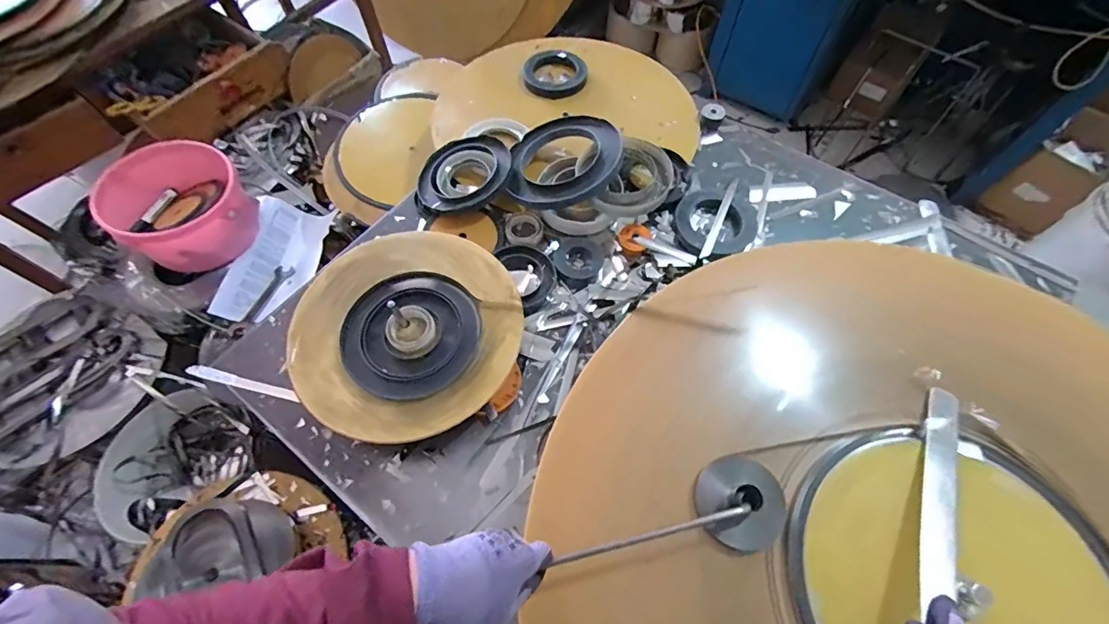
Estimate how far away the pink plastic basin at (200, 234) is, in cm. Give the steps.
Edges: (89, 206), (259, 206)
Actual size across the view ~ 30.5 cm
Size in pixels = 259 - 89 = 170 px
Focal length ~ 470 px
Depth = focal length * actual size / size in pixels = 470 * 30.5 / 170 = 84.3 cm
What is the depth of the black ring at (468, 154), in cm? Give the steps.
Edges: (419, 175), (508, 175)
Actual size across the view ~ 14.1 cm
Size in pixels = 508 - 419 = 89 px
Depth = focal length * actual size / size in pixels = 470 * 14.1 / 89 = 74.5 cm
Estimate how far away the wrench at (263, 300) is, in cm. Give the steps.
Edges: (292, 266), (231, 338)
Actual size across the view ~ 17.6 cm
Size in pixels = sqrt((292 - 231)**2 + (338 - 266)**2) = 94 px
Depth = focal length * actual size / size in pixels = 470 * 17.6 / 94 = 88.0 cm
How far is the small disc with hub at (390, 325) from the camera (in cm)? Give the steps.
Edges: (285, 339), (522, 339)
Actual size across the view ~ 29.9 cm
Size in pixels = 522 - 285 = 237 px
Depth = focal length * actual size / size in pixels = 470 * 29.9 / 237 = 59.3 cm
